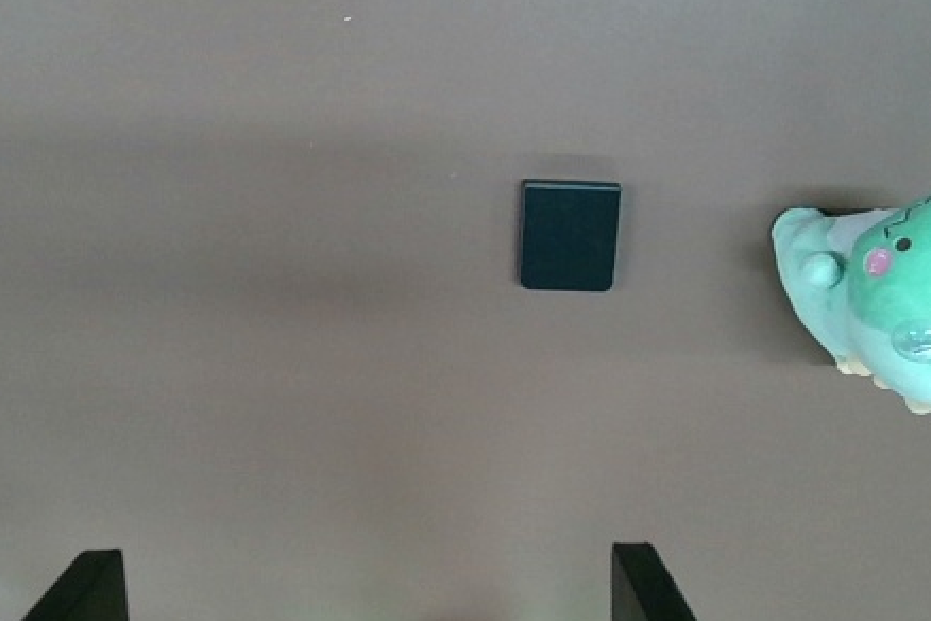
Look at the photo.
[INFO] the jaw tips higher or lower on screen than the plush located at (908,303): Lower
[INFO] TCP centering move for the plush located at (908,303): Right by 29 centimetres / up by 0 centimetres
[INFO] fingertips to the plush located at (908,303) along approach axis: 30 centimetres
